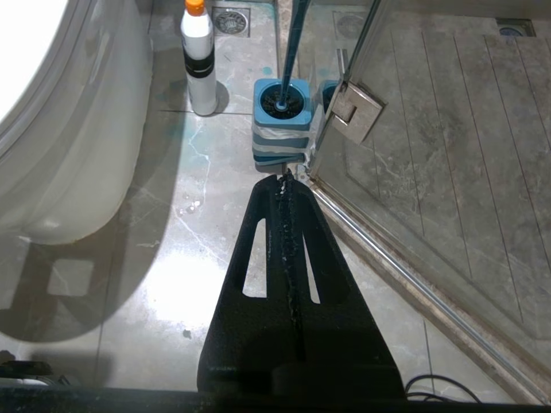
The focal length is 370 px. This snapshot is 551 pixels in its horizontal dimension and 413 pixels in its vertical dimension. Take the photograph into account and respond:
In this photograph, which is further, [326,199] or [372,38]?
[326,199]

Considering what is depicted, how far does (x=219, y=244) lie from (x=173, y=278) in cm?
10.4

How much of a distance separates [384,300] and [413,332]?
68mm

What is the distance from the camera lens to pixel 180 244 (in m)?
0.671

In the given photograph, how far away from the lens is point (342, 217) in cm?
65.3

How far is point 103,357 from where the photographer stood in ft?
1.932

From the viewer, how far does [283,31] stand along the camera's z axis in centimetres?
87.5

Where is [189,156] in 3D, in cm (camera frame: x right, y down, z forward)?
(-18.1, -10.4, 74.4)

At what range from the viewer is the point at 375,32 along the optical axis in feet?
1.399

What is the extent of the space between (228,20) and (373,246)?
0.657 meters

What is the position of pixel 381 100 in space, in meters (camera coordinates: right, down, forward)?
(0.133, -0.137, 0.488)

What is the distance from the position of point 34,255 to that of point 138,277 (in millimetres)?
206

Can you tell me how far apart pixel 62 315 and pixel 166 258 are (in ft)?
0.661

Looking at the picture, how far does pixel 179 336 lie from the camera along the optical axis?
61.1 cm

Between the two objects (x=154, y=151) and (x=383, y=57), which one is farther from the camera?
(x=154, y=151)

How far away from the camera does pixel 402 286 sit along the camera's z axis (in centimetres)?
64.8

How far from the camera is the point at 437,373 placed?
0.618 meters

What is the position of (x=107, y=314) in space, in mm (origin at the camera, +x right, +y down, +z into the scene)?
(-295, 188, 615)

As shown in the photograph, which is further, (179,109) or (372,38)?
(179,109)

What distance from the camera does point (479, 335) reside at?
60.6cm

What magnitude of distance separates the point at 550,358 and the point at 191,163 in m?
0.669
